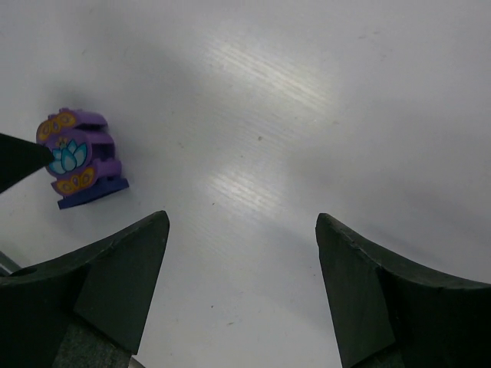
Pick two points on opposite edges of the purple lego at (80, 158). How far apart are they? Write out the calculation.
True span ≈ 9.0 cm
Endpoints: (63, 108), (95, 199)
Span in the image = √((95 - 63)² + (199 - 108)²) = 96 px
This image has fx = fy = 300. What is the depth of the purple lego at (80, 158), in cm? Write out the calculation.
Depth = focal length × true span / span in the image = 300 × 9.0 / 96 = 28.1 cm
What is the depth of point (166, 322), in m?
0.312
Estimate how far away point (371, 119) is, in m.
0.229
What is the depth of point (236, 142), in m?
0.264
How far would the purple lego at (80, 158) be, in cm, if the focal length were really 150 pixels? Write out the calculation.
Depth = focal length × true span / span in the image = 150 × 9.0 / 96 = 14.1 cm
